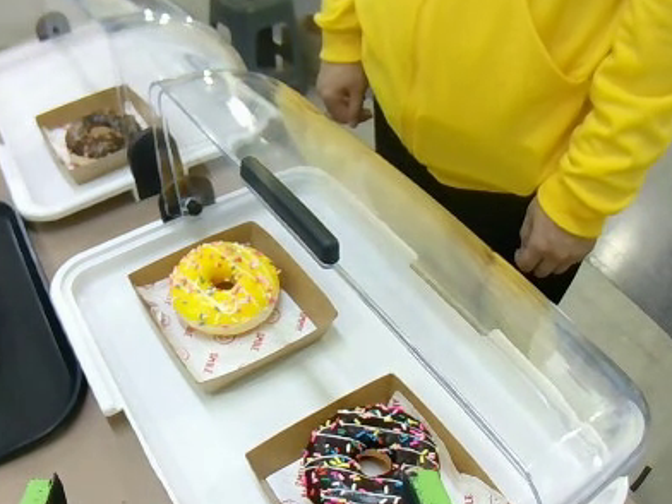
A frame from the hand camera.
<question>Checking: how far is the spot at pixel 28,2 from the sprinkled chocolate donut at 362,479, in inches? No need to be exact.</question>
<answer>Approximately 122 inches.</answer>
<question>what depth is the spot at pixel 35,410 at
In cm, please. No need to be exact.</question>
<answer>Approximately 46 centimeters.</answer>
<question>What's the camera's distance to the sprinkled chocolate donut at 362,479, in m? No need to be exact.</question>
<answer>Approximately 0.38 meters.</answer>
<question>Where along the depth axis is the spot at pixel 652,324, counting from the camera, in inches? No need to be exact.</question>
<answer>Approximately 65 inches.</answer>
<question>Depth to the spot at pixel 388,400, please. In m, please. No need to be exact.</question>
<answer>Approximately 0.46 meters.</answer>
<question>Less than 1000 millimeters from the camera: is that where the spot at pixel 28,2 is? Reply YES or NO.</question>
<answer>NO.</answer>
